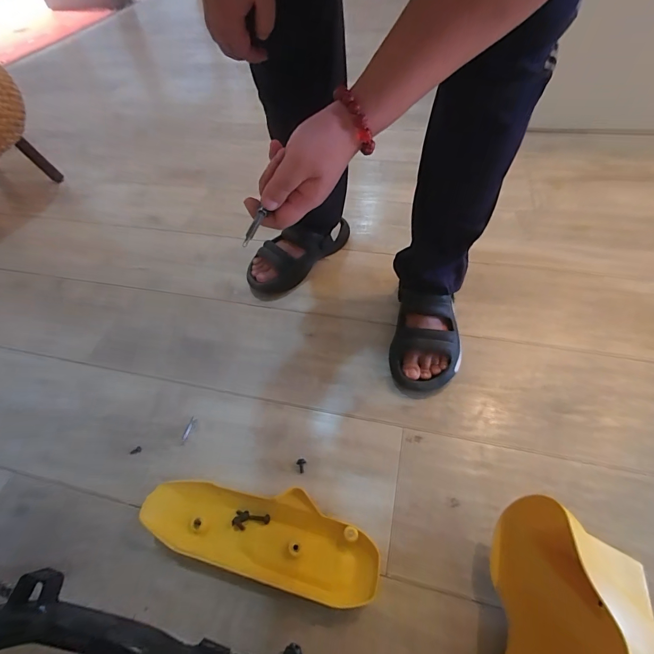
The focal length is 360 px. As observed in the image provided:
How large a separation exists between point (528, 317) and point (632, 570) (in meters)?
0.407

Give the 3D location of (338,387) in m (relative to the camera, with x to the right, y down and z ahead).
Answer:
(0.019, 0.102, 0.599)

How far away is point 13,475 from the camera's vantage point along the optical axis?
563mm

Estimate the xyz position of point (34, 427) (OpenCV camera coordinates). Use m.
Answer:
(-0.492, 0.169, 0.602)

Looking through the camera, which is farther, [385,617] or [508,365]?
[508,365]

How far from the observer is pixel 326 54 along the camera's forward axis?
47.7cm

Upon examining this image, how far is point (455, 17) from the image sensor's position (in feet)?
0.890

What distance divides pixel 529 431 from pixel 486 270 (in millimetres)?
322

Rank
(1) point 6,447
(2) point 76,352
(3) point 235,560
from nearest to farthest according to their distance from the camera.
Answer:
(3) point 235,560, (1) point 6,447, (2) point 76,352

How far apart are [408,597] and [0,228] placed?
128.3 centimetres

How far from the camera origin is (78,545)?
486 mm

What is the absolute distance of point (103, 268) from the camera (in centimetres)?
84.6

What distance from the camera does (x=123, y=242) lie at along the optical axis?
891mm

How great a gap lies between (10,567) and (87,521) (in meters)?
0.092

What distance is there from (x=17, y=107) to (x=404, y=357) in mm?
1169

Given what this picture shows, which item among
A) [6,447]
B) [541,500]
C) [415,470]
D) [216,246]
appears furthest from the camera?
[216,246]

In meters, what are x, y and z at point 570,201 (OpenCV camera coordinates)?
(0.591, -0.305, 0.866)

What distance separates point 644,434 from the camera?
1.711 feet

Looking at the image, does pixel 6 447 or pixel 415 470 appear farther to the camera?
pixel 6 447

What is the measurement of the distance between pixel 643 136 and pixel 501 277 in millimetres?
788

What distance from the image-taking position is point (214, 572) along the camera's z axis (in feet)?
1.509

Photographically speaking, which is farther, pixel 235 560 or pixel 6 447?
pixel 6 447

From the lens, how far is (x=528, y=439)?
0.532 m
